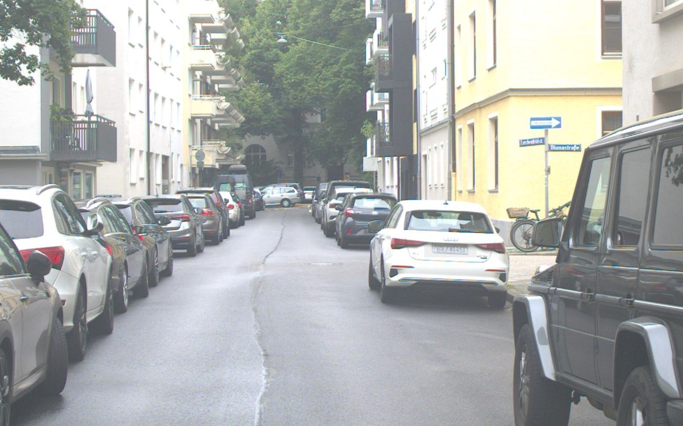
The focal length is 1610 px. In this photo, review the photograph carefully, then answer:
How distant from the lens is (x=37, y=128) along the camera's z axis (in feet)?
135

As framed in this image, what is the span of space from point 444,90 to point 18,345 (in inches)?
2033

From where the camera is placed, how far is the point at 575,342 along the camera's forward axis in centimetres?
950

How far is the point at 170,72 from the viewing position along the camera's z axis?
74.4 metres

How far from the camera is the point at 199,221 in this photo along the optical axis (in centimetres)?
3680

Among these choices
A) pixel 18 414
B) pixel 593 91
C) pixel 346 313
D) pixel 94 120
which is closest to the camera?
pixel 18 414

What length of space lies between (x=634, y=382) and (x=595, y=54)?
33.2 m

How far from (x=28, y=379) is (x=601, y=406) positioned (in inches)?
138

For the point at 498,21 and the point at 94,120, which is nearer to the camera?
the point at 498,21

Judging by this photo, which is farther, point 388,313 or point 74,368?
point 388,313

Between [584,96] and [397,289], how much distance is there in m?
19.1

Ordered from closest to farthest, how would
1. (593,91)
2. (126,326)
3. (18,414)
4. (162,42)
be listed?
(18,414)
(126,326)
(593,91)
(162,42)

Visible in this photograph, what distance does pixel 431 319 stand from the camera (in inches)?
781

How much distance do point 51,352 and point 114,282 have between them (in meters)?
5.57

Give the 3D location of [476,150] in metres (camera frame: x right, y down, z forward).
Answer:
(4.37, -2.02, 52.26)

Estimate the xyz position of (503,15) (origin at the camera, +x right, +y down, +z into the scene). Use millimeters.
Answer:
(4440, -5399, 44388)

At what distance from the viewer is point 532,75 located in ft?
132

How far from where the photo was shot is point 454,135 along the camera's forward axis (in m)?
58.4

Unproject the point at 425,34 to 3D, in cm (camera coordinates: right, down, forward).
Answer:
(365, -768, 6986)

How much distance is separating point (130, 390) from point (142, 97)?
2072 inches

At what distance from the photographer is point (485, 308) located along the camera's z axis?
21.8 meters

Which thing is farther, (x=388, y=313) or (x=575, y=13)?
(x=575, y=13)

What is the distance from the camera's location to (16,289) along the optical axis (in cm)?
1006
